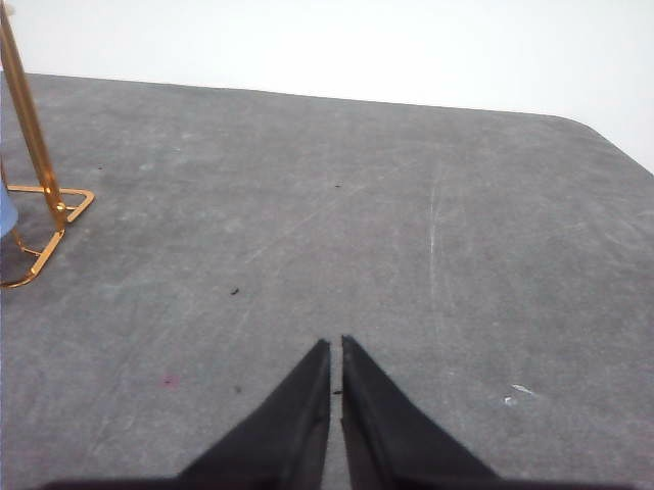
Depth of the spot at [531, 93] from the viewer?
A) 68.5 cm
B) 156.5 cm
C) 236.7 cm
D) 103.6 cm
A)
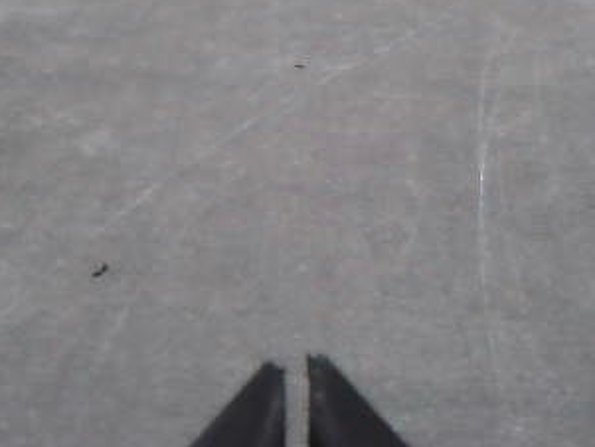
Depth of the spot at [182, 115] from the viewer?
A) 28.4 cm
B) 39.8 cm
B)
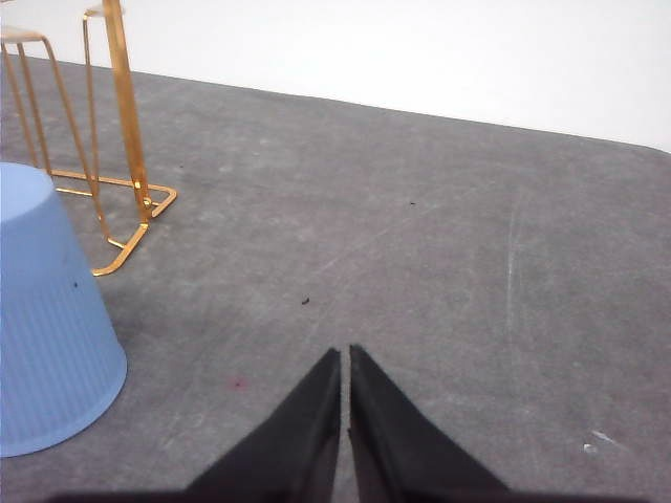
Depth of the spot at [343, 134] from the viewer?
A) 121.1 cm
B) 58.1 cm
B)
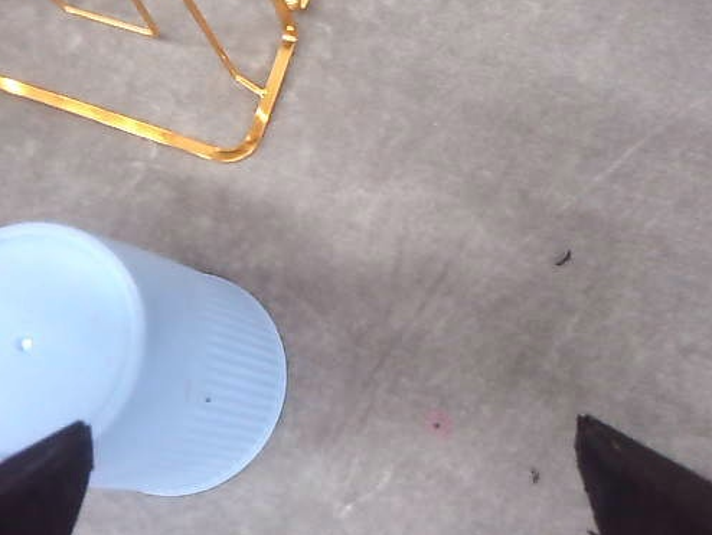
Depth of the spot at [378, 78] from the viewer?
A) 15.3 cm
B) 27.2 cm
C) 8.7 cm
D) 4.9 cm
B)
